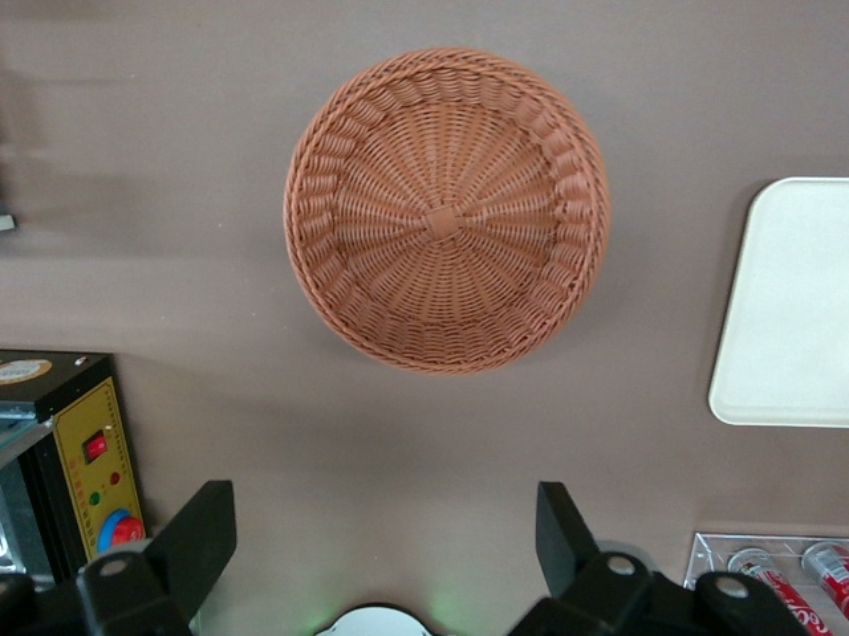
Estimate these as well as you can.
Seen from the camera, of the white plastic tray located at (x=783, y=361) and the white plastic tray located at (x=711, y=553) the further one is the white plastic tray located at (x=711, y=553).
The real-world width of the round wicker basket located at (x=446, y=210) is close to 291 mm.
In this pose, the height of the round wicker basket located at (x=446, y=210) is 58 mm.
